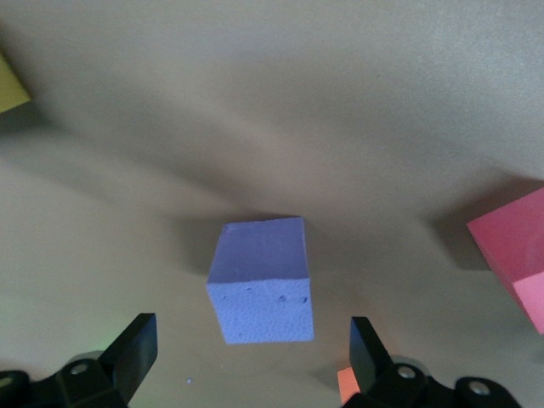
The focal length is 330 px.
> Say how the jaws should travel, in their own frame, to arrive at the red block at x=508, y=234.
right by 16.4 centimeters, then up by 4.0 centimeters, then forward by 5.4 centimeters
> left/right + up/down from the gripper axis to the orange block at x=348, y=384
right by 8.6 centimeters, then down by 13.3 centimeters
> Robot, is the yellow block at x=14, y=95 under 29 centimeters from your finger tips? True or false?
true
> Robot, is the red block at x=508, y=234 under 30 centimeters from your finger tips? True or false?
true
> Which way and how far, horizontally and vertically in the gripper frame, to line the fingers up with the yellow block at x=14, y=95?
left by 13.9 centimeters, then up by 12.4 centimeters
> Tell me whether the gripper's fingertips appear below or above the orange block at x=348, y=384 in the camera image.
above
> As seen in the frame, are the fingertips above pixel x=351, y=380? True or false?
true
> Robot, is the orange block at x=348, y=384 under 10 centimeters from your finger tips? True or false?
false
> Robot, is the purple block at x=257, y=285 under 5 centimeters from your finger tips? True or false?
true
